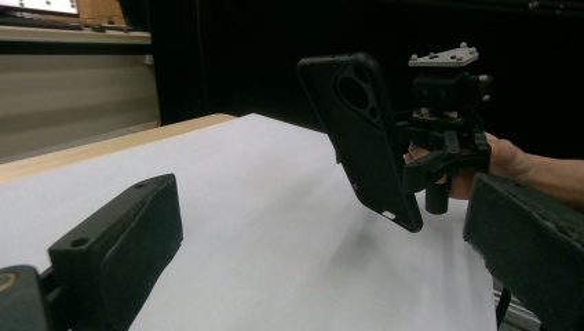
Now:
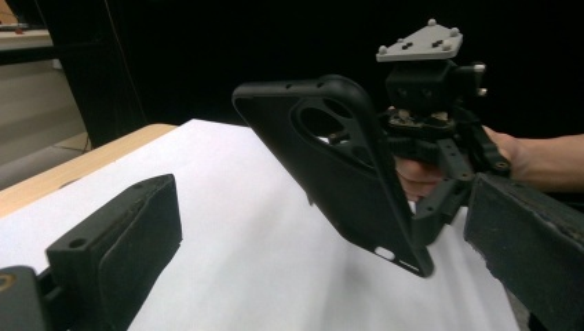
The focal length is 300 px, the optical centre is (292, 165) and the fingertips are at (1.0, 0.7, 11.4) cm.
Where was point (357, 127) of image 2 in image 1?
[371, 90]
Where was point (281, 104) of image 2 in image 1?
[328, 71]
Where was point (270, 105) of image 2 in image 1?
[319, 72]
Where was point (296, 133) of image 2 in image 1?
[334, 97]
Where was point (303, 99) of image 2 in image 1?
[342, 68]
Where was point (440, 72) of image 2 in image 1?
[454, 78]
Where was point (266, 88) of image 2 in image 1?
[319, 59]
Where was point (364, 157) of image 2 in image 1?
[375, 116]
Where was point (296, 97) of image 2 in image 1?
[337, 64]
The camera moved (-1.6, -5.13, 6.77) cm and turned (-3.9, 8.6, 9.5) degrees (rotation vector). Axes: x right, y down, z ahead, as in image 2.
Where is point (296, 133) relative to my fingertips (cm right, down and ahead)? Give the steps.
Same point in image 1: (334, 97)
Lens distortion: small
Without the rotation = (334, 97) rotated by (3.9, -8.6, -9.5) degrees = (276, 73)
Disparity in y = 73 - 133 = -60 px
Pixels from centre = 73 - 165 = -92 px
Depth = (focal length · move down - pixels from centre · move ahead) / disparity = (300 · (-5.13) - (-92) · 6.77) / (-60) = (-1539 - (-622.84)) / (-60) = -916.16 / (-60) = 15.3 cm
Right of the camera = (x - centre x) · depth / focal length = (296 - 292) · 15.3 / 300 = 0.2 cm
Down from the camera = (y - centre y) · depth / focal length = (133 - 165) · 15.3 / 300 = -1.6 cm
From the fingertips = (right, down, depth) - fingertips = (0.2, -1.6, 15.3) - (1.0, 0.7, 11.4) = (-0.8, -2.3, 3.9) cm
Between the fingers? no
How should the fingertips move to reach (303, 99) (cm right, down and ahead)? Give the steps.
Same point in image 1: (342, 68)
Lens distortion: small
Without the rotation = (342, 68) rotated by (3.9, -8.6, -9.5) degrees = (279, 43)
Disparity in y = 43 - 99 = -56 px
Pixels from centre = 43 - 165 = -122 px
Depth = (focal length · move down - pixels from centre · move ahead) / disparity = (300 · (-5.13) - (-122) · 6.77) / (-56) = (-1539 - (-825.94)) / (-56) = -713.06 / (-56) = 12.7 cm
Right of the camera = (x - centre x) · depth / focal length = (303 - 292) · 12.7 / 300 = 0.5 cm
Down from the camera = (y - centre y) · depth / focal length = (99 - 165) · 12.7 / 300 = -2.8 cm
From the fingertips = (right, down, depth) - fingertips = (0.5, -2.8, 12.7) - (1.0, 0.7, 11.4) = (-0.5, -3.5, 1.3) cm
Between the fingers? no
